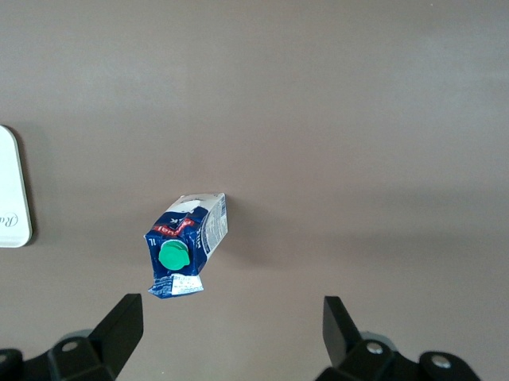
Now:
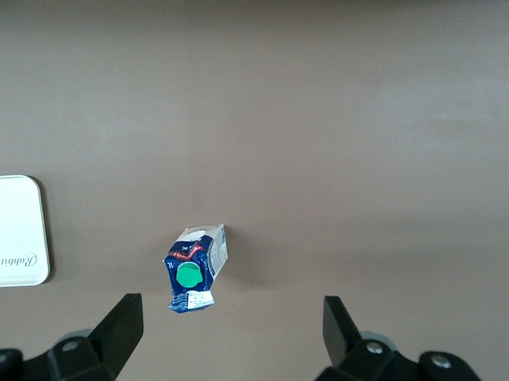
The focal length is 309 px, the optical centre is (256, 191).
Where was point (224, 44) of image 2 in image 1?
out of view
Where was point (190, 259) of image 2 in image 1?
[177, 235]
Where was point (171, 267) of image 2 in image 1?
[153, 244]
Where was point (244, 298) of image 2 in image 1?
[244, 276]
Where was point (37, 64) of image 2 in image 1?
out of view
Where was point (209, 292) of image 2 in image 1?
[198, 277]
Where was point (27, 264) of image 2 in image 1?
[7, 224]
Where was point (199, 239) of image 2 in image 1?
[191, 211]
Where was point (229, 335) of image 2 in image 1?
[225, 314]
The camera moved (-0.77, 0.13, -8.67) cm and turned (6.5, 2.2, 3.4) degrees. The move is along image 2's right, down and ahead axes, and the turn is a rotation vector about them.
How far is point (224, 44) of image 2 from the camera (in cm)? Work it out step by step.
Match in image 1: out of view, so can't triangulate
Estimated depth ≈ 55.9 cm
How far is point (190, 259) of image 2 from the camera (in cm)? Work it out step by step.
Match in image 1: (177, 235)
Lens distortion: small
With the camera's turn undone = (177, 235) rotated by (-6.5, -2.2, -3.4) degrees = (166, 277)
Disparity in x = 166 − 190 = -24 px
Pixels from centre = 166 − 256 = -90 px
Depth = (focal length × move right − pixels from centre × move ahead) ÷ disparity = (309 × (-0.77) − (-90) × (-8.67)) ÷ (-24) = (-237.93 − 780.3) ÷ (-24) = -1018.23 ÷ (-24) = 42.4 cm
